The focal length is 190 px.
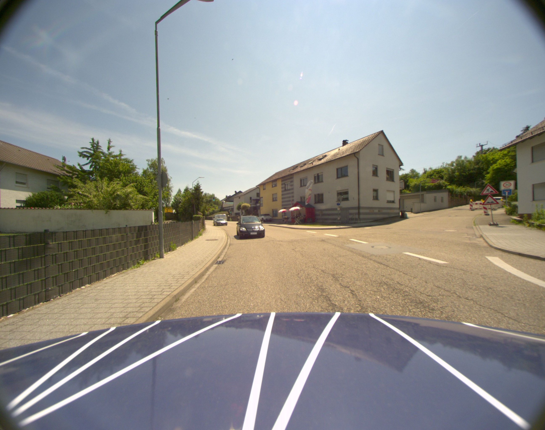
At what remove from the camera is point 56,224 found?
43.7ft

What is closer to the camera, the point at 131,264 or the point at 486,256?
the point at 131,264

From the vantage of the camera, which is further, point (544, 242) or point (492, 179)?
point (492, 179)

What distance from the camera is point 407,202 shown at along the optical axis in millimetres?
32663

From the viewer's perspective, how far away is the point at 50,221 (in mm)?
13257

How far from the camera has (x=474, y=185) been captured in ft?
172

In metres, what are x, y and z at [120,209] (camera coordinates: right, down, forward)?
(-11.68, -0.62, 14.62)

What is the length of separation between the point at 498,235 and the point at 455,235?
1.81 meters

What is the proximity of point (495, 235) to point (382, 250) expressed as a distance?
27.4ft

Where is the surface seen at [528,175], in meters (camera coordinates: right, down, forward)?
(18.79, -3.11, 14.13)

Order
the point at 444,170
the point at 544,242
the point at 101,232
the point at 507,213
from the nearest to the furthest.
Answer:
the point at 544,242 < the point at 101,232 < the point at 507,213 < the point at 444,170

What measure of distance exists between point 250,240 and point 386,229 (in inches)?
444

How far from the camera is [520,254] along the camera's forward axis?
608 centimetres

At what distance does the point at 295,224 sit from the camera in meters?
24.6

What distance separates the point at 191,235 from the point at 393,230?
15.1 metres

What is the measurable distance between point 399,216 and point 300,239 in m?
19.1

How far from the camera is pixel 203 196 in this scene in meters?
22.0

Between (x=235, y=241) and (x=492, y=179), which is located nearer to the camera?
(x=235, y=241)

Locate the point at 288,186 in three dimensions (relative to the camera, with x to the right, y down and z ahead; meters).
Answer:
(2.72, -5.59, 34.67)

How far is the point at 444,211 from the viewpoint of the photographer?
94.3ft

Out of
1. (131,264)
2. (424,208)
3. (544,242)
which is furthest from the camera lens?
(424,208)

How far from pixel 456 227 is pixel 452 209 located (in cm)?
2144

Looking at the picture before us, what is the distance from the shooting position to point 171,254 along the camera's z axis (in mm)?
7959
